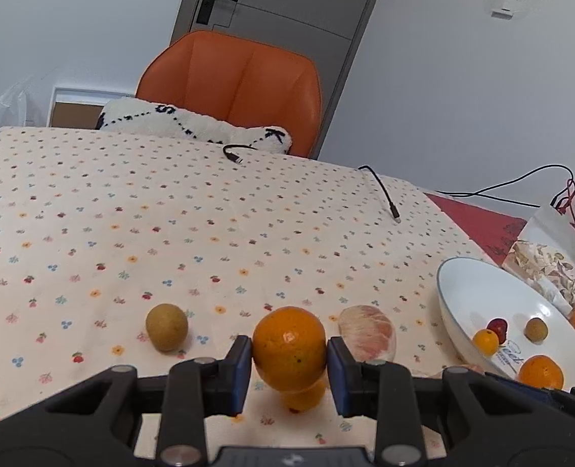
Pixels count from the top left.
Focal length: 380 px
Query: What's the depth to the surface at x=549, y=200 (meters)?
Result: 0.85 meters
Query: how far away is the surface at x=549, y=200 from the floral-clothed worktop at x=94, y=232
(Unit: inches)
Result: 41 inches
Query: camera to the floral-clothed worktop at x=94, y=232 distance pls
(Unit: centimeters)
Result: 29 centimeters
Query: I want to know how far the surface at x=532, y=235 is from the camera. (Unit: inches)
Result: 19 inches
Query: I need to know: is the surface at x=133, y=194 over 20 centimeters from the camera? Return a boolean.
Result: True
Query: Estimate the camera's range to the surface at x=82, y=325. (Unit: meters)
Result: 0.20 meters
